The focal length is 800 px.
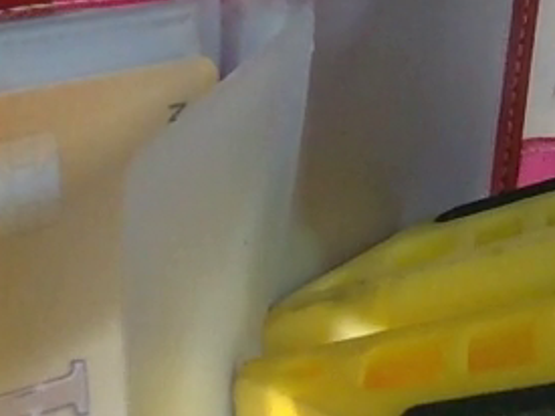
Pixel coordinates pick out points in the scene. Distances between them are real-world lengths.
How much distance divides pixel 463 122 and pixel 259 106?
0.193ft

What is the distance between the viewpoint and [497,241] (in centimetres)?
13.0

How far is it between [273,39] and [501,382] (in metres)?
0.06

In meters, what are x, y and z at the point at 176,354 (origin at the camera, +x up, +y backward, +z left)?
(-0.021, -0.112, 0.015)

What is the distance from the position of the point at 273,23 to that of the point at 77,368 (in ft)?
0.19

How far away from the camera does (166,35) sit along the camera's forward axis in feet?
0.34

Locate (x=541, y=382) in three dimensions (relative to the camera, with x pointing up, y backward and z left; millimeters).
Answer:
(-17, -83, -26)

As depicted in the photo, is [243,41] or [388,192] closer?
[243,41]

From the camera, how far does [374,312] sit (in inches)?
4.92

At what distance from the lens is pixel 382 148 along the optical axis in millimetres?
147

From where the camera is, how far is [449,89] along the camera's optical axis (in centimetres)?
15.6

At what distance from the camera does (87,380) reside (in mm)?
107

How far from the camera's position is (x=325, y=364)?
107 millimetres

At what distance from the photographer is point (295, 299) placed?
135mm

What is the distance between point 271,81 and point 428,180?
0.05 metres

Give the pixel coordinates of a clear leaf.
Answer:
[194, 334]

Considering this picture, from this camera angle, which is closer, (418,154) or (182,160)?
(182,160)
